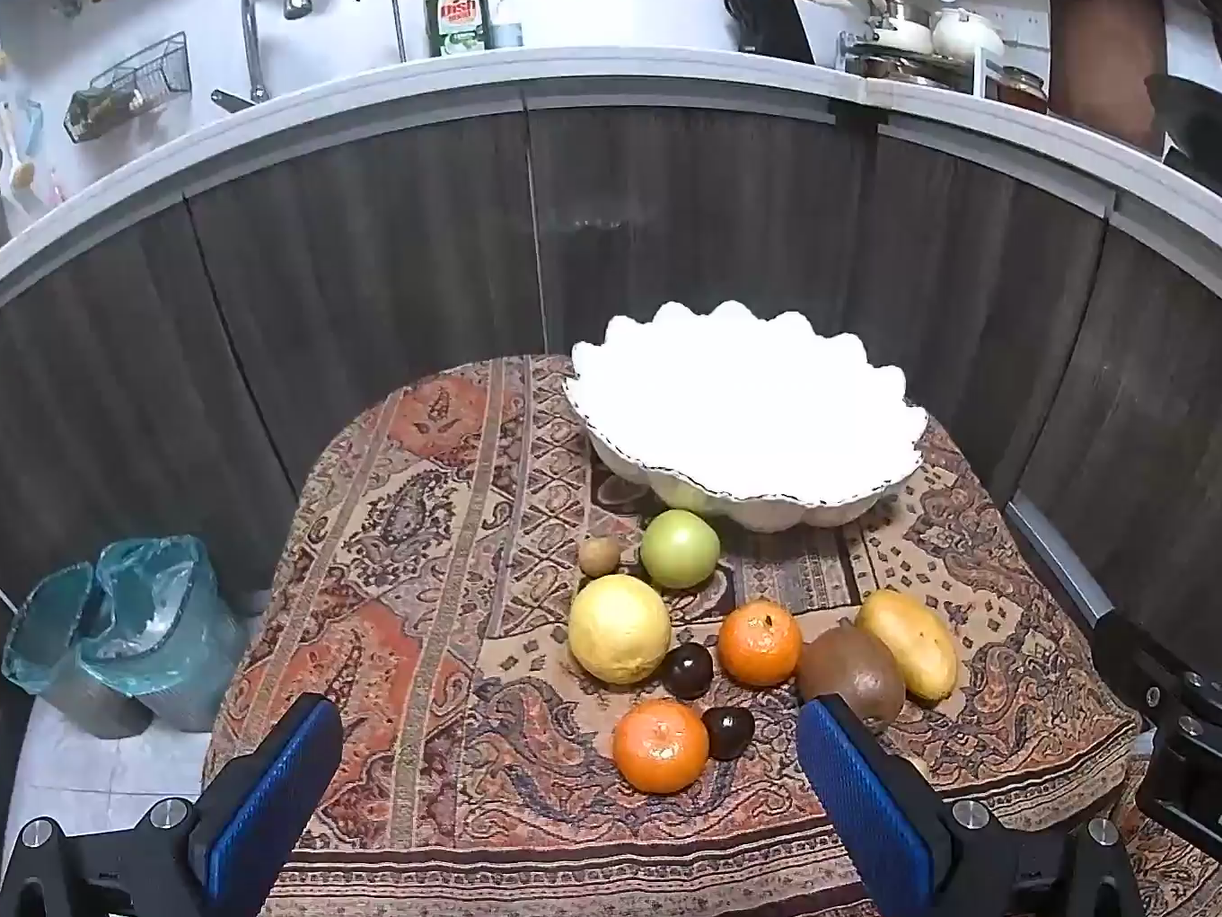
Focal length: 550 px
Looking at this photo, is the big lemon at (618,617) or the white scalloped bowl farther from where the picture was taken?
=> The white scalloped bowl lies farther out.
Between the green apple at (677,543) and the big lemon at (618,617), how far is it? (in m)
=> That's roughly 0.073 meters.
Determine whether the big lemon at (618,617) is narrower than 0.026 meters. Write 1 for yes and 0 for no.
=> 0
